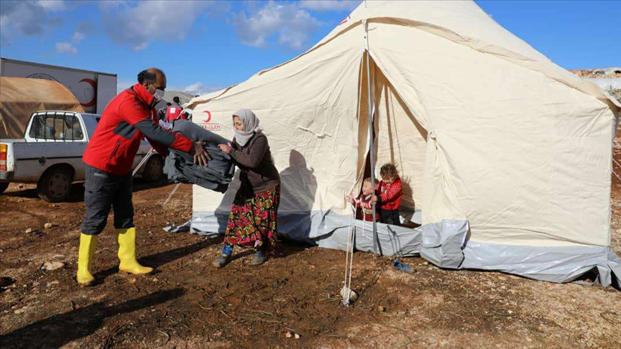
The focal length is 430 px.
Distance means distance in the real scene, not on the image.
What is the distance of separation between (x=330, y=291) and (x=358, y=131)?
1.94 meters

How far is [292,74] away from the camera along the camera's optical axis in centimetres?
491

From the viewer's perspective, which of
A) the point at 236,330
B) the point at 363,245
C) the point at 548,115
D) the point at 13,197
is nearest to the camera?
the point at 236,330

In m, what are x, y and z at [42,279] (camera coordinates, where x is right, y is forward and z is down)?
(-2.52, 4.05, 0.99)

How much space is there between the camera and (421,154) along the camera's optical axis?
5.62m

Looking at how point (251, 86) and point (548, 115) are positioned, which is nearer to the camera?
point (548, 115)

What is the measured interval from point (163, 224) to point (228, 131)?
1899 mm

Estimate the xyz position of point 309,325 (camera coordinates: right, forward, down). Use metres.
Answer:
(-0.01, 3.26, 1.15)

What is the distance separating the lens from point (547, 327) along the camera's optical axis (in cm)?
323

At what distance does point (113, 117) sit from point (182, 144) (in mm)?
633

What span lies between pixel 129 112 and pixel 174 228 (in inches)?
93.6

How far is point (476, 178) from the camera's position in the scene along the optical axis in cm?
419

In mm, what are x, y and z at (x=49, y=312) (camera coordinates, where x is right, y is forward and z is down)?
(-2068, 3402, 1089)

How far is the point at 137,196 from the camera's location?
8.12m

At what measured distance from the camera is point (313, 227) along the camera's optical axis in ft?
16.6

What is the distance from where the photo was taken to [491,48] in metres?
4.27

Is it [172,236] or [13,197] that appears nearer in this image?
[172,236]

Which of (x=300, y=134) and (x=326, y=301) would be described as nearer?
(x=326, y=301)

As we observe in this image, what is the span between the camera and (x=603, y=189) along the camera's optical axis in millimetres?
3947

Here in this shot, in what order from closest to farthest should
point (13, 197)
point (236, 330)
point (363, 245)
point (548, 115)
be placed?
point (236, 330) < point (548, 115) < point (363, 245) < point (13, 197)

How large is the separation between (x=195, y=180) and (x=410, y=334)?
2457 millimetres

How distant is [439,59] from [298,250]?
2.60 metres

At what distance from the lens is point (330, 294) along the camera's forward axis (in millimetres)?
3809
